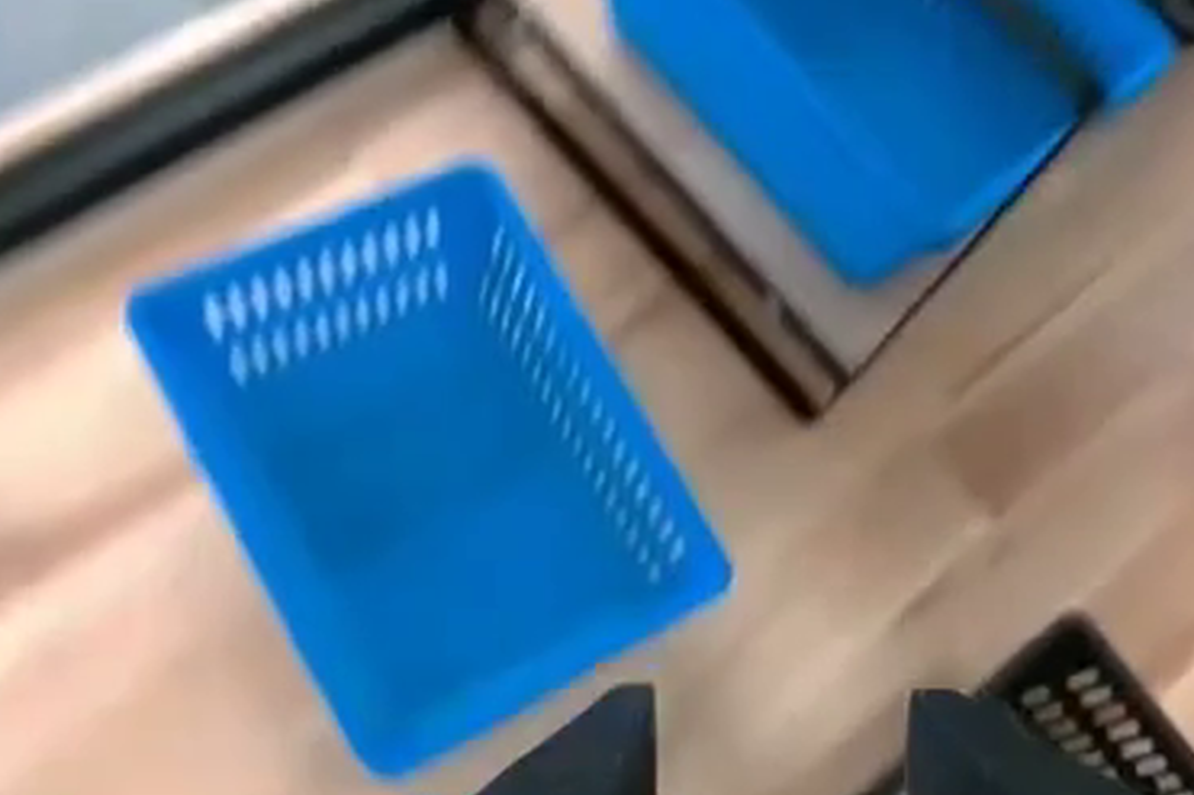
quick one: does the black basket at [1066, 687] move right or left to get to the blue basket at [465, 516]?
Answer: left
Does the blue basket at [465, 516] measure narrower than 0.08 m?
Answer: no
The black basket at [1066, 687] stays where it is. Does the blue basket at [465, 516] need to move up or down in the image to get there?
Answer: down
